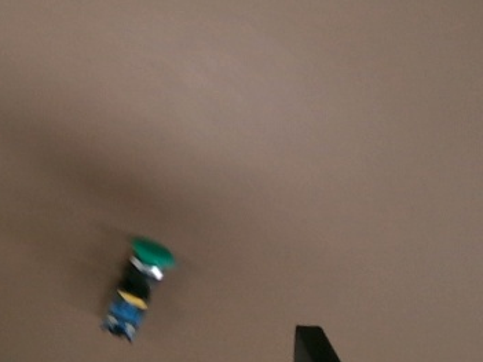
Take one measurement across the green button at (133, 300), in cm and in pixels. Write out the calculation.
Real size ≈ 8.2 cm
Endpoints: (119, 336), (157, 242)
Size in the image = √((157 - 119)² + (336 - 242)²) = 101 px
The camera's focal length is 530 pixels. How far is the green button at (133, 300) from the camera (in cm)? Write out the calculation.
Depth = focal length × real size / size in the image = 530 × 8.2 / 101 = 43.0 cm
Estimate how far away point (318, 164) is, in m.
0.462
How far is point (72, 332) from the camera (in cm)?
47.3
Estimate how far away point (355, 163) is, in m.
0.462
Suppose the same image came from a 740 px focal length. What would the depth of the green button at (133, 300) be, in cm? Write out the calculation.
Depth = focal length × real size / size in the image = 740 × 8.2 / 101 = 60.1 cm
